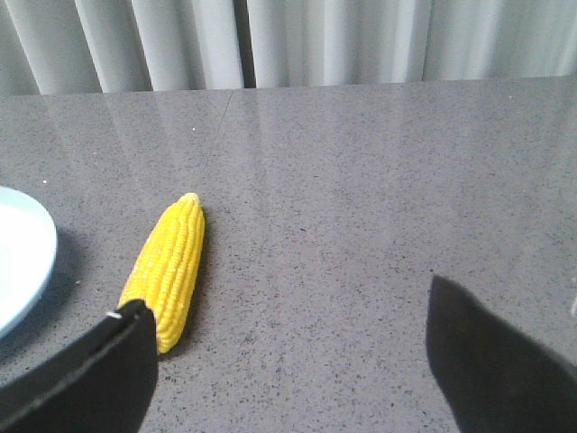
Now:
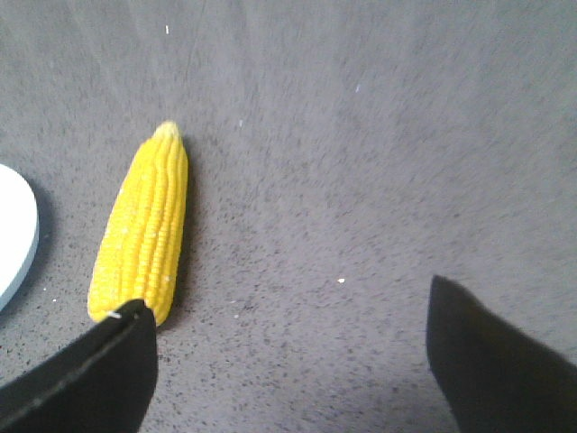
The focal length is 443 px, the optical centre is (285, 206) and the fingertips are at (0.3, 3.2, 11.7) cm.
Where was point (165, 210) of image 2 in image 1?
[184, 253]
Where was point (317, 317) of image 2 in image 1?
[309, 347]
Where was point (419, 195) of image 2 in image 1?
[400, 254]
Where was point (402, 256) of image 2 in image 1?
[384, 301]
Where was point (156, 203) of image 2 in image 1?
[177, 247]
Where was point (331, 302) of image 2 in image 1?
[321, 336]
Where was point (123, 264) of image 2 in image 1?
[147, 289]
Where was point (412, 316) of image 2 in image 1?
[392, 348]
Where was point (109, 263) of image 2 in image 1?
[135, 288]
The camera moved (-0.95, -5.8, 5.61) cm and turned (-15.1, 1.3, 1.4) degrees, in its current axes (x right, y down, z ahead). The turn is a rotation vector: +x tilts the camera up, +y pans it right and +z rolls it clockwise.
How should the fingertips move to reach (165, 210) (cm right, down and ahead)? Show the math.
In image 1: (184, 253)
Lens distortion: small
Without the rotation = (184, 253) rotated by (15.1, -1.3, -1.4) degrees = (172, 138)
Disparity in y = 138 − 210 = -72 px
Pixels from centre = 138 − 206 = -68 px
Depth = (focal length × move down − pixels from centre × move ahead) / disparity = (443 × (-5.8) − (-68) × 5.61) / (-72) = (-2569.4 − (-381.48)) / (-72) = -2187.92 / (-72) = 30.4 cm
Right of the camera = (x − centre x) × depth / focal length = (165 − 285) × 30.4 / 443 = -8.2 cm
Down from the camera = (y − centre y) × depth / focal length = (210 − 206) × 30.4 / 443 = 0.3 cm
From the fingertips = (right, down, depth) − fingertips = (-8.2, 0.3, 30.4) − (0.3, 3.2, 11.7) = (-8.5, -2.9, 18.7) cm
Between the fingers? no
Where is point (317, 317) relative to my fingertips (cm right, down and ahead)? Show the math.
In image 1: (309, 347)
Lens distortion: small
Without the rotation = (309, 347) rotated by (15.1, -1.3, -1.4) degrees = (300, 225)
Disparity in y = 225 − 317 = -92 px
Pixels from centre = 225 − 206 = 19 px
Depth = (focal length × move down − pixels from centre × move ahead) / disparity = (443 × (-5.8) − 19 × 5.61) / (-92) = (-2569.4 − 106.59) / (-92) = -2675.99 / (-92) = 29.1 cm
Right of the camera = (x − centre x) × depth / focal length = (317 − 285) × 29.1 / 443 = 2.1 cm
Down from the camera = (y − centre y) × depth / focal length = (317 − 206) × 29.1 / 443 = 7.3 cm
From the fingertips = (right, down, depth) − fingertips = (2.1, 7.3, 29.1) − (0.3, 3.2, 11.7) = (1.8, 4.1, 17.4) cm
Between the fingers? no
